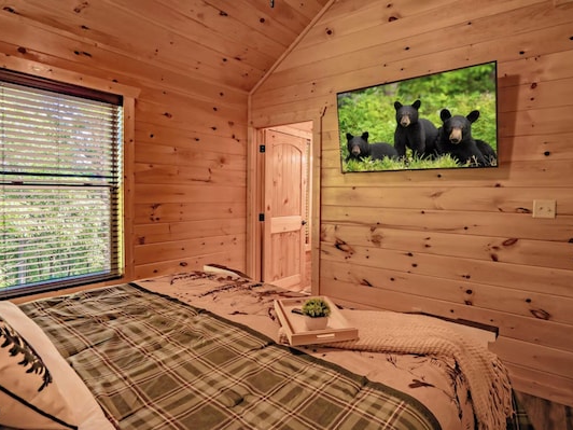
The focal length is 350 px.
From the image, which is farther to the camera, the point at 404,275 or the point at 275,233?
the point at 275,233

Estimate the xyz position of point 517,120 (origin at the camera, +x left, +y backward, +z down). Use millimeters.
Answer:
(-1526, -2255, -626)

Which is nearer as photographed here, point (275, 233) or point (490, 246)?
point (490, 246)

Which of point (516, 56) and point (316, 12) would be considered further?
point (316, 12)

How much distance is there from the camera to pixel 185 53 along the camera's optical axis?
315 cm

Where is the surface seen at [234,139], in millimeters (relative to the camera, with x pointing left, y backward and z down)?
(569, -3856, -827)

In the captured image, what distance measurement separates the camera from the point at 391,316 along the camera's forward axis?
149 cm

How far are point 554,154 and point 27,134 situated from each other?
3458mm

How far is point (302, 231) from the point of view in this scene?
466 centimetres

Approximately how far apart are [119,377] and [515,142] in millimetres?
2541

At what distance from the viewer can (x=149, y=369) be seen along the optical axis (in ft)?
3.73

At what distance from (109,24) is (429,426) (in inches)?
121

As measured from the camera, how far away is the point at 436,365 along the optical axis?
43.5 inches

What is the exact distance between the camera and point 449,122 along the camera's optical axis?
238 centimetres

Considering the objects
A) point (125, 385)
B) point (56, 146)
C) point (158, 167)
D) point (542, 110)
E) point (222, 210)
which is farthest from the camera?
point (222, 210)

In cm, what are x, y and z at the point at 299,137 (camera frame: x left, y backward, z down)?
(-18, -447, -99)

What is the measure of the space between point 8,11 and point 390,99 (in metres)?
2.64

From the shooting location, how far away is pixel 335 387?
3.33 ft

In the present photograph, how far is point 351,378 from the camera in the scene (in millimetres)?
1059

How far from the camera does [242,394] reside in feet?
3.27

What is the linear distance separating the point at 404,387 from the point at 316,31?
3241 millimetres

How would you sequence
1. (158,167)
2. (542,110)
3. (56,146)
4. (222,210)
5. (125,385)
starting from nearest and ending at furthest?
(125,385) → (542,110) → (56,146) → (158,167) → (222,210)

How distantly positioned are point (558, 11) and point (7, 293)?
13.1ft
